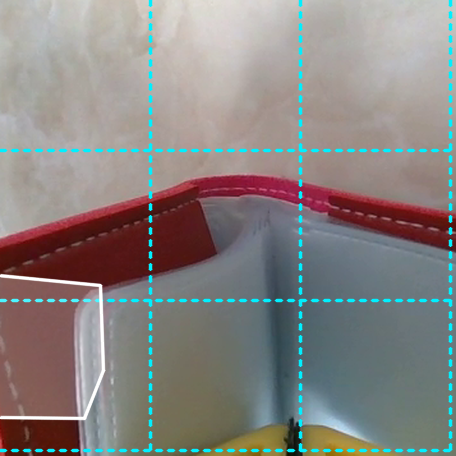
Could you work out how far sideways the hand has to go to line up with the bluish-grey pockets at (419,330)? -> Right 0.020 m.
